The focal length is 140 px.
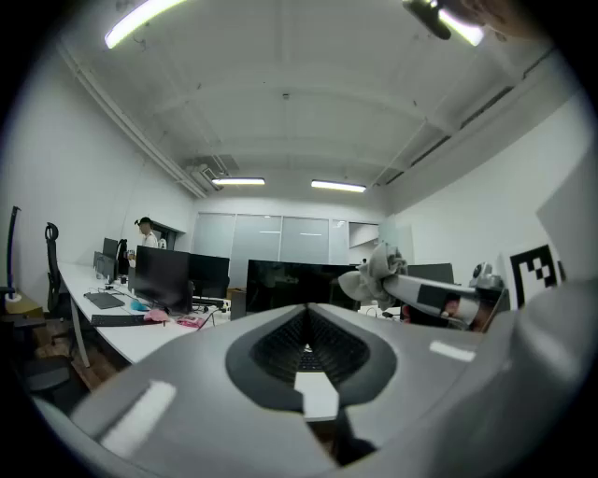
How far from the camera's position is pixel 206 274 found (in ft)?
3.550

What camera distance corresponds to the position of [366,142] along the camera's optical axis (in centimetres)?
244.5

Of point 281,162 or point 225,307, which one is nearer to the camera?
point 225,307

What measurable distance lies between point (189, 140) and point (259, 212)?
232.7 cm

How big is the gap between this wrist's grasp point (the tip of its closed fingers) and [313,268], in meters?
0.639

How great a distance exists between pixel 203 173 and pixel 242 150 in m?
1.083

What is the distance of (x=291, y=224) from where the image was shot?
337.0cm

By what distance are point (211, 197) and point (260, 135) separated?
211.6 centimetres

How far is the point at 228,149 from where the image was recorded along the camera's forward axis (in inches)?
99.39

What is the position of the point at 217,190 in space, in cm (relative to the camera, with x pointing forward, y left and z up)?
(343.7, 231.3, 124.1)

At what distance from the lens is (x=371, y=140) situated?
7.776 ft

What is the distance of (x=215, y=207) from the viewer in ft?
10.956

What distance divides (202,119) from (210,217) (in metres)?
2.284

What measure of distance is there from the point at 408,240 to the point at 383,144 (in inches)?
85.12

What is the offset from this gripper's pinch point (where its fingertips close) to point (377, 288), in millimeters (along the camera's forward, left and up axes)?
(46, -87, -11)

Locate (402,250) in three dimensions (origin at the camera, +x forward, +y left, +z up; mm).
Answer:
(2846, -2334, -343)

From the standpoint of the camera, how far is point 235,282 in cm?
301.0

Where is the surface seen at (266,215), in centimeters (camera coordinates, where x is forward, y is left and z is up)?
(337.4, 85.0, 51.1)

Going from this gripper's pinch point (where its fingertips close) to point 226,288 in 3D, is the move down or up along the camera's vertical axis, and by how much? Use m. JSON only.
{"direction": "down", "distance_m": 0.433}

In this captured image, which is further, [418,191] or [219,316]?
[418,191]

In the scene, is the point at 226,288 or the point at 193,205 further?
the point at 193,205

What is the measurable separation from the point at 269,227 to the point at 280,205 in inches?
24.15

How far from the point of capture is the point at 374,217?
11.611 ft

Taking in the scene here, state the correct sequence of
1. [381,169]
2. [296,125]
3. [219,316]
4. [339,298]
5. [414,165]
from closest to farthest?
[339,298] < [219,316] < [296,125] < [414,165] < [381,169]

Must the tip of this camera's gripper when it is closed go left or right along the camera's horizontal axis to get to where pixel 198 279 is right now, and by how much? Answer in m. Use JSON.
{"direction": "left", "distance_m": 0.910}

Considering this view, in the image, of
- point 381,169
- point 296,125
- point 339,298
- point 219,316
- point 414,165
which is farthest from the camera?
point 381,169

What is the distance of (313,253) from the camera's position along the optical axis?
3270 mm
